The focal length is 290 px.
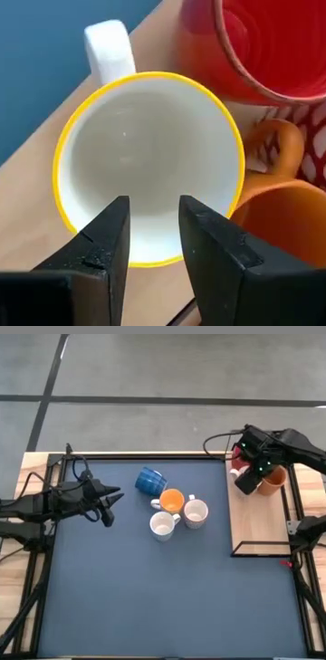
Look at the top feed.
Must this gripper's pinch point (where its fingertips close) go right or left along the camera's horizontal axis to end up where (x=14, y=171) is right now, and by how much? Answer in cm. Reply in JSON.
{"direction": "left", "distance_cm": 11.5}

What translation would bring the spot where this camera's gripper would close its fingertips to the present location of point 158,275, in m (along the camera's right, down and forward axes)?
(-0.004, 0.081, 0.153)

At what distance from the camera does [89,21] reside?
0.822 feet

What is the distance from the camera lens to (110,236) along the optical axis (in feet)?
0.239

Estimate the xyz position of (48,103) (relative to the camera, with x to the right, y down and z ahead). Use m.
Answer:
(-0.102, -0.053, 0.253)

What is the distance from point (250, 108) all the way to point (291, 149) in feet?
0.290

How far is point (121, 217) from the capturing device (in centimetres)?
8.5

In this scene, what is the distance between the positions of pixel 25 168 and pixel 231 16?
194 mm

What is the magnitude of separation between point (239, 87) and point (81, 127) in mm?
75

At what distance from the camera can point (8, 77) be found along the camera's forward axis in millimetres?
241

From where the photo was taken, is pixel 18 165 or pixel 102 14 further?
pixel 102 14

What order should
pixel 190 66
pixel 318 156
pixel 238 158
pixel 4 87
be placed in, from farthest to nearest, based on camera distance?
1. pixel 4 87
2. pixel 190 66
3. pixel 318 156
4. pixel 238 158

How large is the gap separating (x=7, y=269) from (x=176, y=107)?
0.191m

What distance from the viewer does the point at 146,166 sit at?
8.12 inches

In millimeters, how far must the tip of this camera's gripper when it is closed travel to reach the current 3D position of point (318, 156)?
104

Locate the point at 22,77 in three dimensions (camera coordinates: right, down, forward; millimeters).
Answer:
(-123, -75, 244)

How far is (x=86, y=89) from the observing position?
22.1cm

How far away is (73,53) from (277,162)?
0.190 meters

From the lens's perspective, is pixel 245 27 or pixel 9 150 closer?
pixel 245 27

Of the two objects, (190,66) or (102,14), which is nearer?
(190,66)

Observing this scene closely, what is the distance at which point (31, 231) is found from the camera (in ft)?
0.747

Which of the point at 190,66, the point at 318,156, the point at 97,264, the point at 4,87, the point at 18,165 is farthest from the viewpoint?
the point at 4,87

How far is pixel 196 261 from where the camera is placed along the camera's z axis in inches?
3.38

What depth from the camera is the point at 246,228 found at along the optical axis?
220 millimetres

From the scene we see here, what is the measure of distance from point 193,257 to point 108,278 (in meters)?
0.035

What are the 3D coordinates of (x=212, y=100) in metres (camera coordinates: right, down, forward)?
(0.021, -0.027, 0.131)

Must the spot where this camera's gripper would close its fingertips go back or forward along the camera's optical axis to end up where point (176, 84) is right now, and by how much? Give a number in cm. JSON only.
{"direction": "forward", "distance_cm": 2.2}
